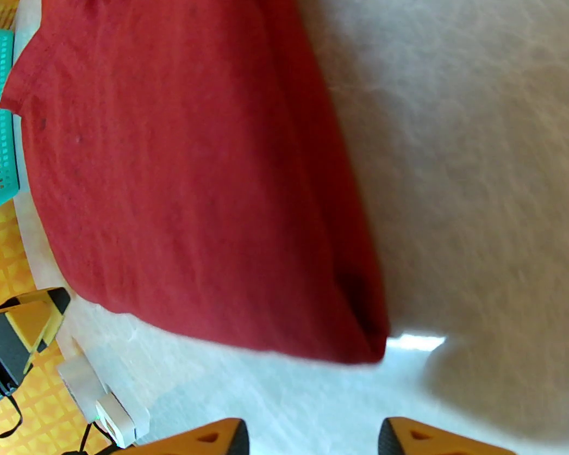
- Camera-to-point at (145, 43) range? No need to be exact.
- about 115 millimeters
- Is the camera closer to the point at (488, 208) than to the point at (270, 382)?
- yes
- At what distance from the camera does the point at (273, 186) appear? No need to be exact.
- about 92 millimeters
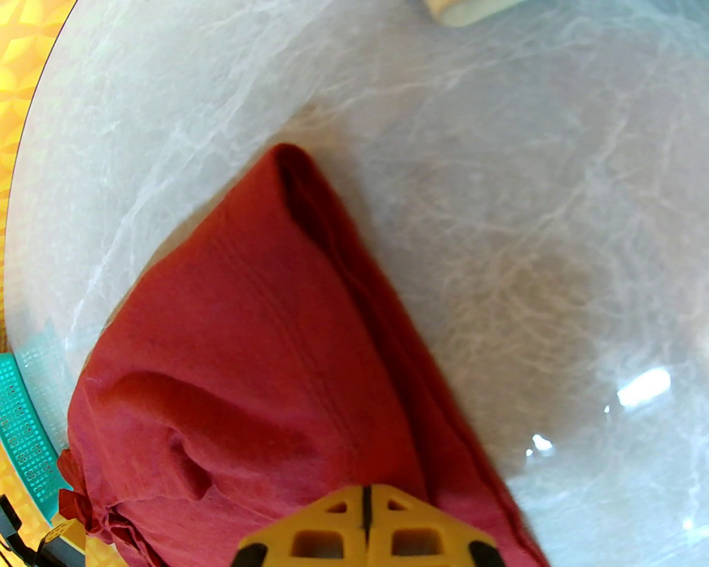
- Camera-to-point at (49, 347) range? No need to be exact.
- about 231 millimeters
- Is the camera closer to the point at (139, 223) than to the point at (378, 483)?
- no
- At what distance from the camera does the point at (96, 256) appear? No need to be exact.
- about 144 millimeters
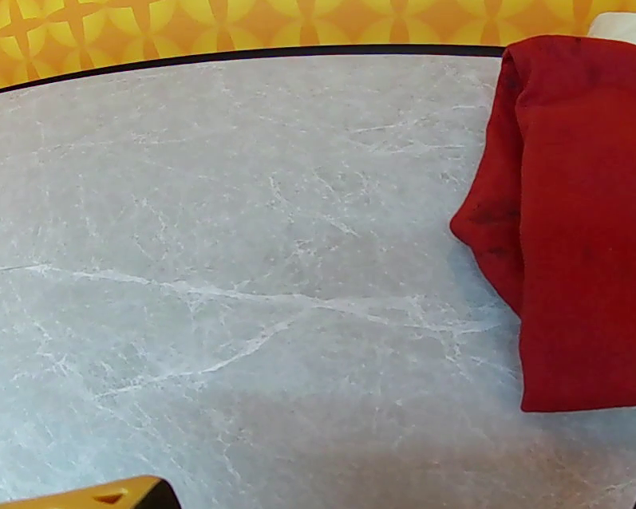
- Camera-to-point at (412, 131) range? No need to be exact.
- about 313 millimeters
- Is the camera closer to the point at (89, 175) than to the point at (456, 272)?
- no
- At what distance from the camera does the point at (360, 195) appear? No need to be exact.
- about 278 millimeters
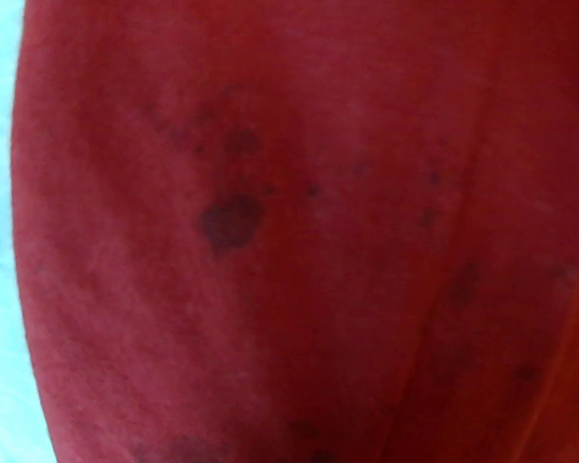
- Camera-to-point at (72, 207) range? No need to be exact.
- about 85 millimeters
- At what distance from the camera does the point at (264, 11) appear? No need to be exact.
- about 71 millimeters
